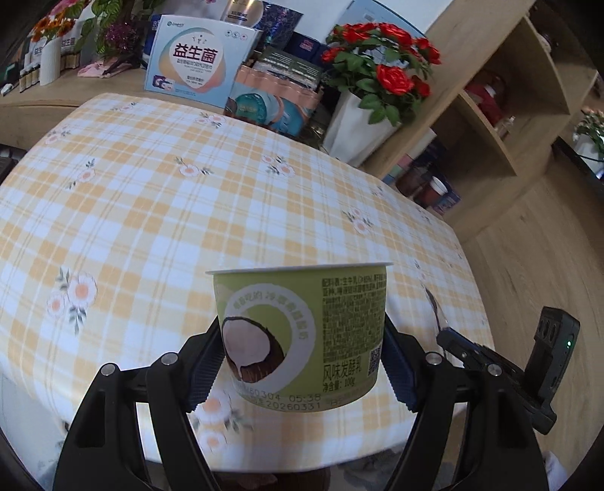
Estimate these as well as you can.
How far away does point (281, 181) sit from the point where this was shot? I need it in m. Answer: About 0.386 metres.
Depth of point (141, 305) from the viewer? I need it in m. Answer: About 0.184 metres.
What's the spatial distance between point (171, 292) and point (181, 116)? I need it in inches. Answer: About 14.5 inches.
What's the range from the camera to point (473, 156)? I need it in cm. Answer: About 67.8 centimetres.
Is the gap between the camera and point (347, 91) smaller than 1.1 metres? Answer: Yes.
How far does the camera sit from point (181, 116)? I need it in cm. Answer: About 36.7 centimetres.
